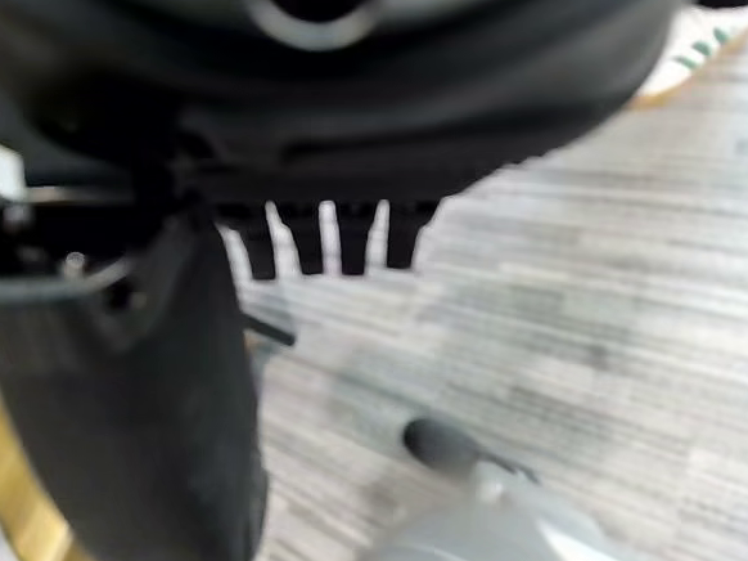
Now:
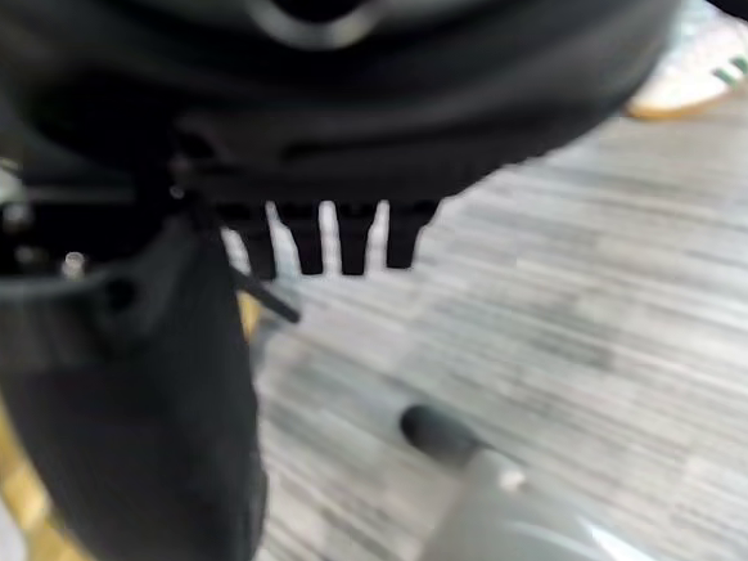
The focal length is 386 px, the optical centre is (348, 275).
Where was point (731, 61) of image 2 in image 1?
[693, 45]
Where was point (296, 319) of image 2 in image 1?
[291, 342]
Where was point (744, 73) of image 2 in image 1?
[706, 57]
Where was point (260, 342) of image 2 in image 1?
[258, 368]
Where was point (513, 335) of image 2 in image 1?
[506, 340]
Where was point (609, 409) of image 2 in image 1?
[607, 407]
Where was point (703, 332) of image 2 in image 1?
[693, 321]
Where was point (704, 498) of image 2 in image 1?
[710, 489]
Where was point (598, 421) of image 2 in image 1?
[597, 420]
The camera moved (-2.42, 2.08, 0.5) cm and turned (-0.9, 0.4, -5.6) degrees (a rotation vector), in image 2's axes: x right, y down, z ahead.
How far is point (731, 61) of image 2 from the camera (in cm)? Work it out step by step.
Same point in image 1: (693, 45)
Lens distortion: too large to triangulate
Estimated depth ~ 53.7 cm
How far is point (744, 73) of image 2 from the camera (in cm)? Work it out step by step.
Same point in image 1: (706, 57)
Lens distortion: too large to triangulate
Estimated depth ~ 54.9 cm
